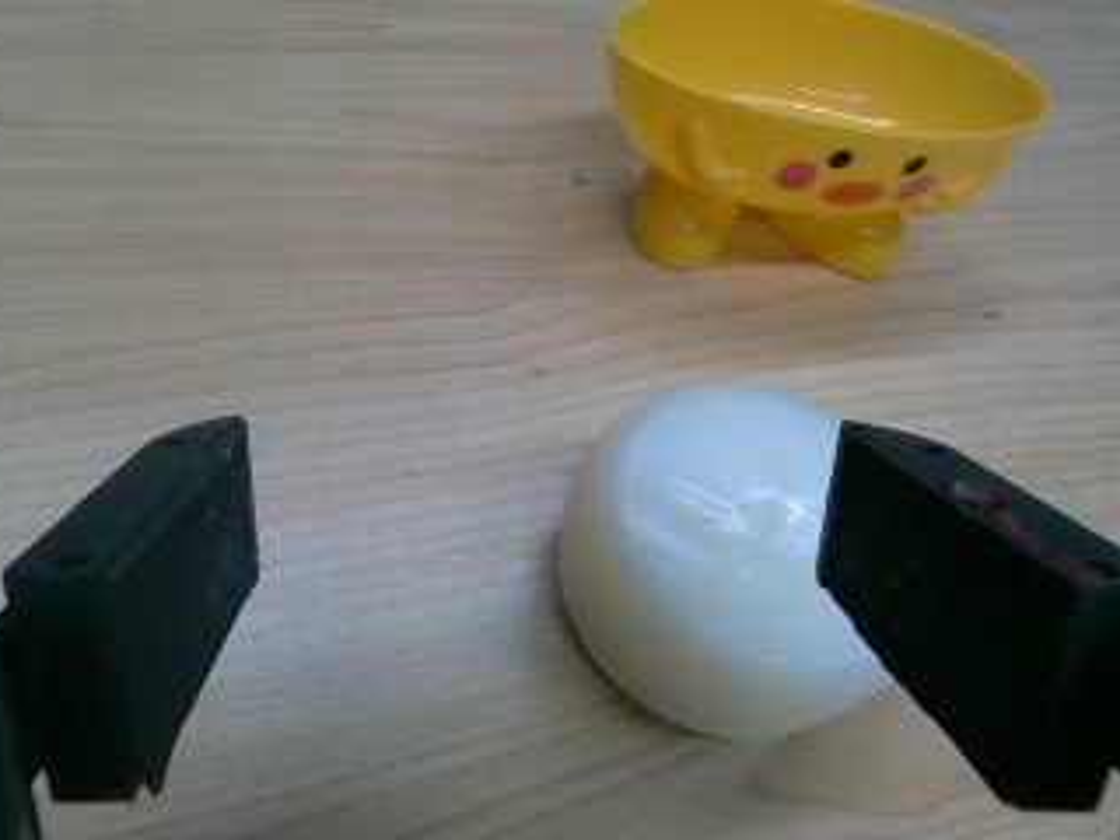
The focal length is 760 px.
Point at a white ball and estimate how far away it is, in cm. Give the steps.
Location: (708, 621)
Edge pixels: (679, 389), (742, 737)
Size in pixels = √((742 − 679)² + (737 − 389)²) = 354 px
Physical size ≈ 6.5 cm
Distance from the camera = focal length × physical size ÷ size in pixels = 760 × 6.5 ÷ 354 = 14.0 cm
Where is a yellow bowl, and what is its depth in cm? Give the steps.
Location: (859, 75)
Edge pixels: (617, 106), (1044, 106)
Size in pixels = 1044 − 617 = 427 px
Physical size ≈ 12.2 cm
Distance from the camera = focal length × physical size ÷ size in pixels = 760 × 12.2 ÷ 427 = 21.7 cm
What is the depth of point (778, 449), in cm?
14.1
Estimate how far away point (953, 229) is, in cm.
26.6
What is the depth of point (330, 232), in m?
0.218
